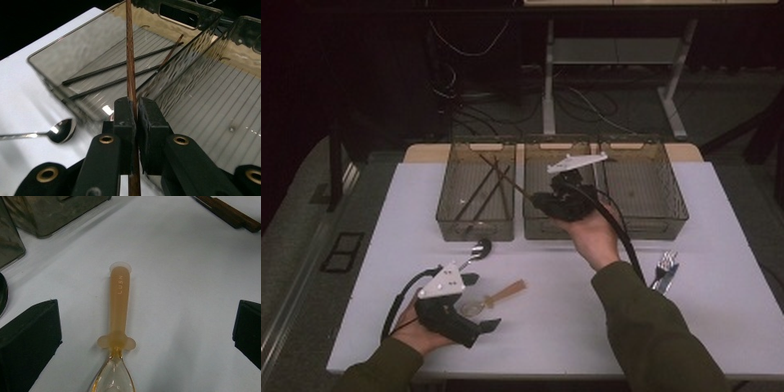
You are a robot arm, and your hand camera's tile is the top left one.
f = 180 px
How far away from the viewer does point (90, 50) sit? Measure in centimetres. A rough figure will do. Around 32 cm.
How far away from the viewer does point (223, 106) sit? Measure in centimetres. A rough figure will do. Around 27 cm.
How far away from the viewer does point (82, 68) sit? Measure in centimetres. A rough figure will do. Around 32 cm.
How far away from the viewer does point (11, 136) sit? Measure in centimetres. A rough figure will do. Around 25 cm.
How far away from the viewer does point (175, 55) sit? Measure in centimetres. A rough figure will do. Around 22 cm.
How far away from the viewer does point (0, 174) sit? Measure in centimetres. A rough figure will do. Around 22 cm.
